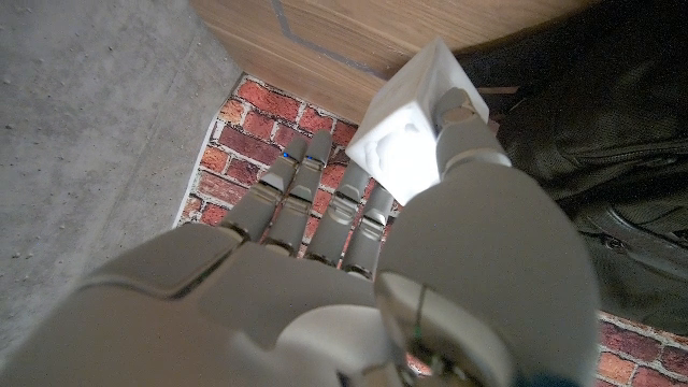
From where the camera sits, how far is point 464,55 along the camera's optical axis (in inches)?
11.36

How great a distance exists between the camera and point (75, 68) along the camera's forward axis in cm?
35.2

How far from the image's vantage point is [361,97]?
20.03 inches

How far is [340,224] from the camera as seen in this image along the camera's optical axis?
13.6 centimetres

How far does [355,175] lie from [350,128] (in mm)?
568

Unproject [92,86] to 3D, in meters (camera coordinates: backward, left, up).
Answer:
(-0.380, 0.407, 0.169)

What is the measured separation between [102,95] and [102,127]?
0.051 metres

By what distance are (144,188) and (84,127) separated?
0.571ft

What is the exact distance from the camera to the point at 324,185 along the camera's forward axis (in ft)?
2.092

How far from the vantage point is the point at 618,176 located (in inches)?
6.69

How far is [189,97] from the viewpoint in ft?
1.816

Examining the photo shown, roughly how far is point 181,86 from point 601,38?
2.186 feet

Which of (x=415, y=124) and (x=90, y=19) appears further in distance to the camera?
(x=90, y=19)

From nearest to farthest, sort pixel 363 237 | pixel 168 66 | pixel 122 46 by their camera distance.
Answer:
pixel 363 237 → pixel 122 46 → pixel 168 66

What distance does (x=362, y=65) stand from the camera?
0.400 m

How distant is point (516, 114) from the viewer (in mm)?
268

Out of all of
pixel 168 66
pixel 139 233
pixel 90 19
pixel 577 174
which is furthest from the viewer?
pixel 139 233

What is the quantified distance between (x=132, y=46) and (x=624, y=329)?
1227mm

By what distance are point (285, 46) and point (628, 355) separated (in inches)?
42.05

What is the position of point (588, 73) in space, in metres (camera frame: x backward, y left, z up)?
(-0.176, -0.176, 0.087)

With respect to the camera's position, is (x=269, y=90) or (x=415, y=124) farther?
(x=269, y=90)

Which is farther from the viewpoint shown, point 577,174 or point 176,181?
point 176,181

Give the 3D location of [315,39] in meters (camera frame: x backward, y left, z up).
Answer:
(-0.394, 0.055, 0.247)
